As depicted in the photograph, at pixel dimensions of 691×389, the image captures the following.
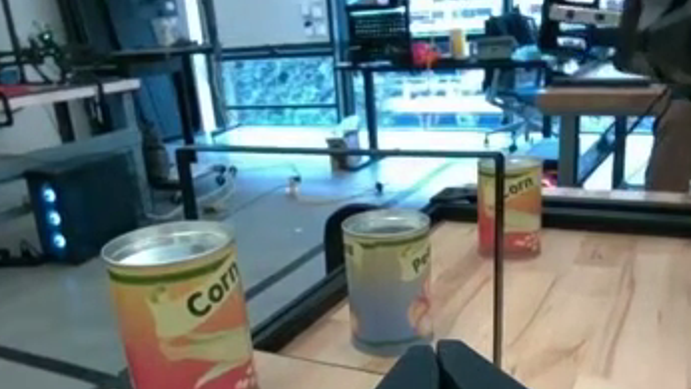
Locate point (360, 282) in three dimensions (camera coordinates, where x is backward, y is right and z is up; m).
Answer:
(-0.491, 0.012, -0.068)

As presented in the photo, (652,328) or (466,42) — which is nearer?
(652,328)

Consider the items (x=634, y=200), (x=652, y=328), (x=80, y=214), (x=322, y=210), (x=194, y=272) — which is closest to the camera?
(x=194, y=272)

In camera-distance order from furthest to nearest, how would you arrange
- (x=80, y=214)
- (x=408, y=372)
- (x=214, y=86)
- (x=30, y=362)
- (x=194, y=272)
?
1. (x=214, y=86)
2. (x=80, y=214)
3. (x=30, y=362)
4. (x=194, y=272)
5. (x=408, y=372)

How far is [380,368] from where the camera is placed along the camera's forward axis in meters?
0.476

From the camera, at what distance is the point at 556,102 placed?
206.3 cm

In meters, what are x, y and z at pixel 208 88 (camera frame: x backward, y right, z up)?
(-5.187, -1.059, 0.812)

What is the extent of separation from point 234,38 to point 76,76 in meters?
1.685

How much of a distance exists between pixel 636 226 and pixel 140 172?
3.234 metres

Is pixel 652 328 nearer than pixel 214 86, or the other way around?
pixel 652 328

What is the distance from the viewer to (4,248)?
344.2 centimetres

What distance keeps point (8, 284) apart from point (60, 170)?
1.908ft

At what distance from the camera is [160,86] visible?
4.471 meters

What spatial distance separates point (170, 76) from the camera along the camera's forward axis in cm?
448.6

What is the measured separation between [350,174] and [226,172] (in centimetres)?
85.6

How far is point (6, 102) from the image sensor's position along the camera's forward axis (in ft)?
9.651

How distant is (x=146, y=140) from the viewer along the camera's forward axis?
4027 millimetres

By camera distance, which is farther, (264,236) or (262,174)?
(262,174)

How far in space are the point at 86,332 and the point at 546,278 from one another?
2192 mm

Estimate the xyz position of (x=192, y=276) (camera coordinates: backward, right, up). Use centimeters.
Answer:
(-31.5, -7.4, -4.0)

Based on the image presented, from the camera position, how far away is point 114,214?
3.420 meters

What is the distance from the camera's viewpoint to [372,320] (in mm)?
494

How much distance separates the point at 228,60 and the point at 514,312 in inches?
191.71
